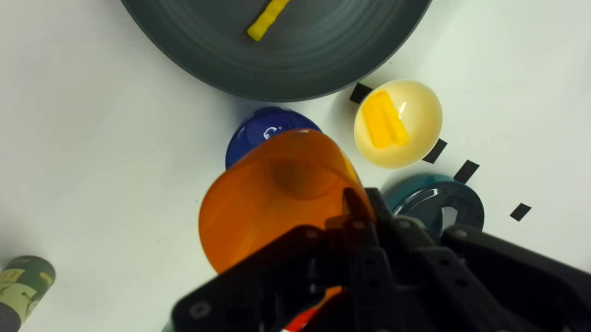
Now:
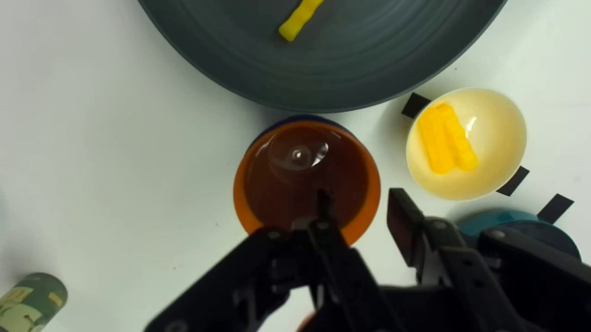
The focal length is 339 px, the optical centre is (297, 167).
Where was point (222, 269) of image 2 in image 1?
on the gripper
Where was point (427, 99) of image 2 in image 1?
[370, 88]
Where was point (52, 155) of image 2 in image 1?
[36, 145]
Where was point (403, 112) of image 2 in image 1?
[351, 99]
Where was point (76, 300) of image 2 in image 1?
[64, 276]
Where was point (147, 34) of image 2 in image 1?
[127, 33]
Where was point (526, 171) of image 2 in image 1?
[445, 143]
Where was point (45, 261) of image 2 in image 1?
[30, 244]
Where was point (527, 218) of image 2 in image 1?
[446, 179]
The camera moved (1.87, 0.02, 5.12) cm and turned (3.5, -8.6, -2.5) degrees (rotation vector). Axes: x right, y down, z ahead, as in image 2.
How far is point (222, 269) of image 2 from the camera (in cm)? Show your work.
Same point in image 1: it moves with the camera, so can't triangulate
Estimated depth ≈ 10.1 cm
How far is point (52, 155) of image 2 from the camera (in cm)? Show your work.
Same point in image 1: (36, 145)
Lens distortion: small
With the camera's turn undone = (36, 145) rotated by (-3.5, 8.6, 2.5) degrees = (110, 158)
Shift in x = 110 - 52 = 58 px
Pixels from centre = 110 - 297 = -187 px
Depth = (focal length · move right - pixels from centre · move ahead) / shift = (339 · 1.87 - (-187) · 5.12) / 58 = (633.93 - (-957.44)) / 58 = 1591.37 / 58 = 27.4 cm
